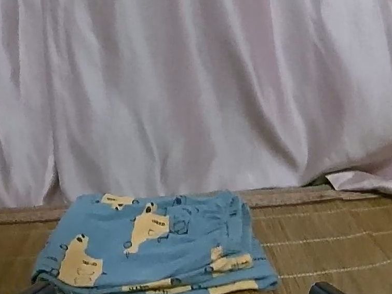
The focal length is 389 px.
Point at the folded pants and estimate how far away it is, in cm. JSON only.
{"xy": [158, 249], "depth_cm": 37.7}
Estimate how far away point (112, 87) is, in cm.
50.1
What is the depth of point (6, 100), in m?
0.531
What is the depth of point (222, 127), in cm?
53.5
